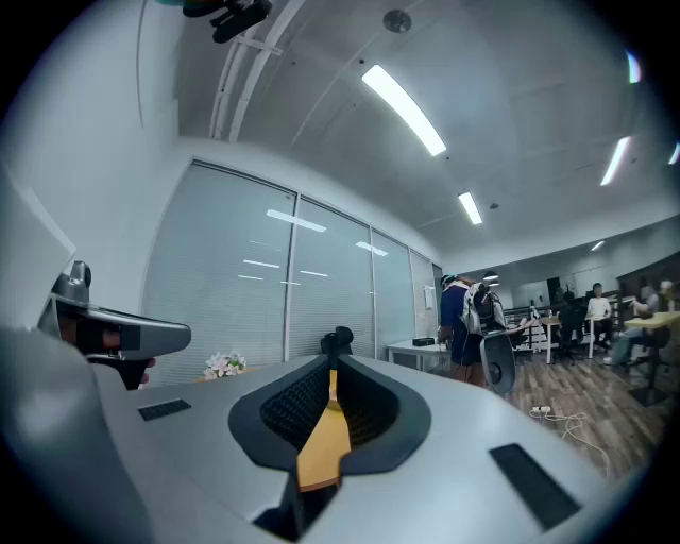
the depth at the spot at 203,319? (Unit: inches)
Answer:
36 in
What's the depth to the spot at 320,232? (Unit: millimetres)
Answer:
1653 mm
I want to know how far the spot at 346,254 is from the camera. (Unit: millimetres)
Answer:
1824 mm
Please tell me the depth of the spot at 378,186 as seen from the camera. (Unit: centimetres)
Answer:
257 cm
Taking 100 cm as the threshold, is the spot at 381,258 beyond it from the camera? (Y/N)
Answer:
Y
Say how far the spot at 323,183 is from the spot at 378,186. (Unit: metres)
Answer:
1.25 m
